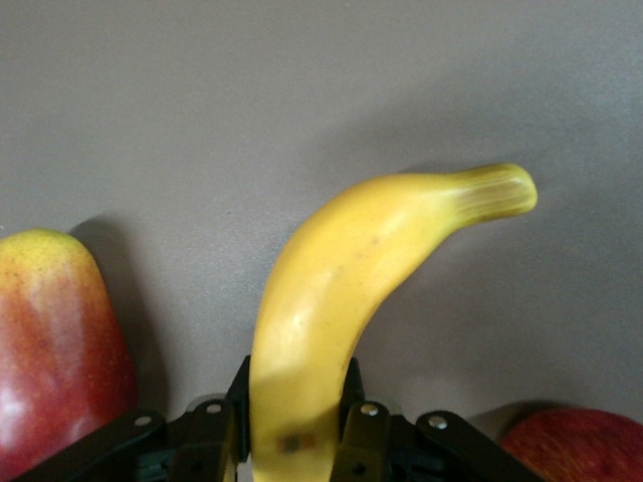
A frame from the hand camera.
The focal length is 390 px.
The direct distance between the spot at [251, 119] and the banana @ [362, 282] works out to 95 millimetres.
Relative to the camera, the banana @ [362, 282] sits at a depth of 119 millimetres.
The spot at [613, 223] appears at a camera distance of 150 millimetres.
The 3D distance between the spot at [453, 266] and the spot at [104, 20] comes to 193 millimetres.
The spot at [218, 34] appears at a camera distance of 170 millimetres.
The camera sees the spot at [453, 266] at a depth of 162 millimetres.
